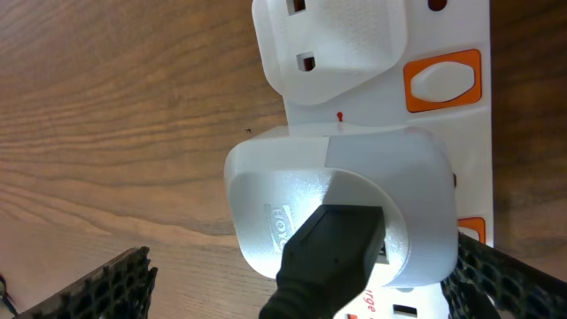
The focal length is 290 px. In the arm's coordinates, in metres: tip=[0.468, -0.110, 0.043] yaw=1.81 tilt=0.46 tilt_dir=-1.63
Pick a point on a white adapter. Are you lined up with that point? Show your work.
White adapter: pixel (353, 191)
Where the gripper would land: (280, 263)
Error right in the picture ≈ 0.024 m
Error up in the picture ≈ 0.033 m
Picture right, in the arm's axes = (cos(yaw), sin(yaw)) = (cos(1.81), sin(1.81)) = (-0.237, 0.972)
Picture up, in the arm's axes = (-sin(yaw), cos(yaw)) = (-0.972, -0.237)
Move = error right × picture right + error up × picture up = 0.024 × (-0.237, 0.972) + 0.033 × (-0.972, -0.237) = (-0.038, 0.016) m
Target = tip + move = (0.468, -0.110) + (-0.038, 0.016) = (0.430, -0.094) m
Distance to move = √((-0.038)² + 0.016²) = 0.041 m
Lined up (within 0.02 m)? 0.041 ≥ 0.02, so no
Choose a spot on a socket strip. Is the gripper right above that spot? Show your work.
Socket strip: pixel (469, 141)
Where the gripper would land: (280, 263)
Error right in the picture ≈ 0.050 m
Error up in the picture ≈ 0.041 m
Picture right, in the arm's axes = (cos(yaw), sin(yaw)) = (cos(1.81), sin(1.81)) = (-0.237, 0.972)
Picture up, in the arm's axes = (-sin(yaw), cos(yaw)) = (-0.972, -0.237)
Move = error right × picture right + error up × picture up = 0.050 × (-0.237, 0.972) + 0.041 × (-0.972, -0.237) = (-0.052, 0.039) m
Target = tip + move = (0.468, -0.110) + (-0.052, 0.039) = (0.416, -0.071) m
Distance to move = √((-0.052)² + 0.039²) = 0.065 m
Lined up (within 0.02 m)? 0.065 ≥ 0.02, so no
